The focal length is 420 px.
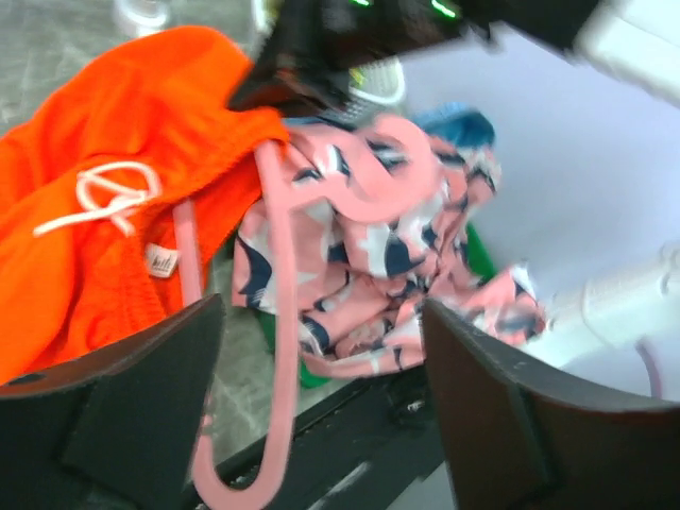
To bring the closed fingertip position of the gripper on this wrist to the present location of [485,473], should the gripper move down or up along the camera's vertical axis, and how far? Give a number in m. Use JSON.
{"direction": "down", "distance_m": 0.027}

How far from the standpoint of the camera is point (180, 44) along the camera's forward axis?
1.270ft

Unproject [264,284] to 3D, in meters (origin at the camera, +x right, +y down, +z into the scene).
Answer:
(-0.069, 0.025, 0.385)

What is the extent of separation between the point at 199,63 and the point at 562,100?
53.2 centimetres

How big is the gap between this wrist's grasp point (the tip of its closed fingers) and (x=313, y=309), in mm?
280

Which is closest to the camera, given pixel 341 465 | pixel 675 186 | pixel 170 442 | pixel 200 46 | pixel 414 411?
pixel 170 442

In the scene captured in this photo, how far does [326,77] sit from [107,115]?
0.21 meters

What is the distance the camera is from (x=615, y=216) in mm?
616

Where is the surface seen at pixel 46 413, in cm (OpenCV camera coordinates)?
(-4.3, 2.3, 6.0)

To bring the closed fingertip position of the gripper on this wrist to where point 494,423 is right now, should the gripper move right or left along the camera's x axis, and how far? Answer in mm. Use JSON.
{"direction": "right", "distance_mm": 36}

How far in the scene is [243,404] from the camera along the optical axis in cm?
39.9

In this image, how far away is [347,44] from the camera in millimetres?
290

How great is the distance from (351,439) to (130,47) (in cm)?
45.0

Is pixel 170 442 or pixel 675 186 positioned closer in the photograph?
pixel 170 442

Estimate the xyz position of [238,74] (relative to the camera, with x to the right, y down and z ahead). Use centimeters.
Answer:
(-8.9, -16.2, 36.6)

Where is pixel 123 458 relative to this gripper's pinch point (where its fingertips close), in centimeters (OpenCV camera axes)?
(-3.7, 2.2, -6.8)

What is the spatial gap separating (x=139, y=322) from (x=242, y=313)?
0.12m

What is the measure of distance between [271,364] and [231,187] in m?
0.18

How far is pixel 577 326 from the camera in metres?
0.37

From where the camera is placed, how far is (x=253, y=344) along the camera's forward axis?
1.403ft

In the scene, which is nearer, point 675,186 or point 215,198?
point 215,198

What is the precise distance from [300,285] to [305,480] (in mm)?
190

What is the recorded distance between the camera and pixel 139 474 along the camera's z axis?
0.289 feet

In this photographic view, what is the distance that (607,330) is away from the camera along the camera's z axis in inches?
14.14

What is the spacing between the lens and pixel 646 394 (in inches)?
25.79

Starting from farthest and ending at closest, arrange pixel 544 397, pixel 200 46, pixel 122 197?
pixel 200 46 → pixel 122 197 → pixel 544 397

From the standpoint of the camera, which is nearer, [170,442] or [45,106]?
[170,442]
